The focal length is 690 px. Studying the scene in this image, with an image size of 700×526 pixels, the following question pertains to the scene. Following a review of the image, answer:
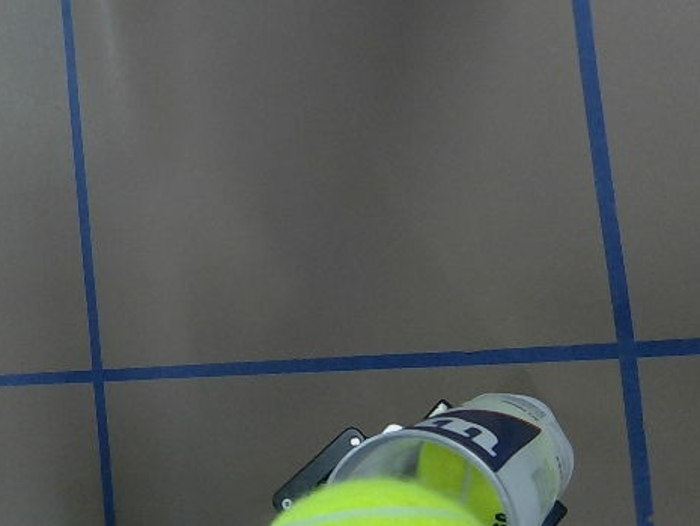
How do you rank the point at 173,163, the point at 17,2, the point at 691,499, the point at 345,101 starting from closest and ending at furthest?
the point at 691,499
the point at 345,101
the point at 173,163
the point at 17,2

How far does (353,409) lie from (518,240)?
163mm

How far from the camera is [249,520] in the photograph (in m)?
0.516

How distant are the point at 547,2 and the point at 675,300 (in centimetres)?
20.4

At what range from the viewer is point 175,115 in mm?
537

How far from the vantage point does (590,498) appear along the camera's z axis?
443 millimetres

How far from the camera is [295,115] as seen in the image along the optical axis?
50.6 cm

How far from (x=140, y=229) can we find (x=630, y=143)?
360 millimetres

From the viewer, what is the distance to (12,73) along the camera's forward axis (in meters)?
0.587

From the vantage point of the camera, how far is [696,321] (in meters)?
0.425

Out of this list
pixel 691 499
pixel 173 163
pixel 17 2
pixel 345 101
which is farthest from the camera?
pixel 17 2

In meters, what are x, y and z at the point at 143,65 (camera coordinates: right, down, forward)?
(-0.164, -0.157, 0.546)

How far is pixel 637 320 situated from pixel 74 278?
42.7 cm

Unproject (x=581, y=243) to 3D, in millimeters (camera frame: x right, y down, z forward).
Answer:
(146, -12, 445)

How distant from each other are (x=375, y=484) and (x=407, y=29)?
37.7 centimetres

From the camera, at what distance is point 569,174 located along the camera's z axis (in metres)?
0.448

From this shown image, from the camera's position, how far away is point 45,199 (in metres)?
0.576

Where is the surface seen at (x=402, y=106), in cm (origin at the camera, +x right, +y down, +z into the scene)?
(3.6, -10.8, 48.1)

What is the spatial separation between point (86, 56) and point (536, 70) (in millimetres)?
358

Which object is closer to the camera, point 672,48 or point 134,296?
point 672,48

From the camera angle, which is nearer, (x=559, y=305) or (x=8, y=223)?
(x=559, y=305)

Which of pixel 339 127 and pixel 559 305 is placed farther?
pixel 339 127

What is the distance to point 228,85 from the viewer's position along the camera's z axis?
1.716 ft
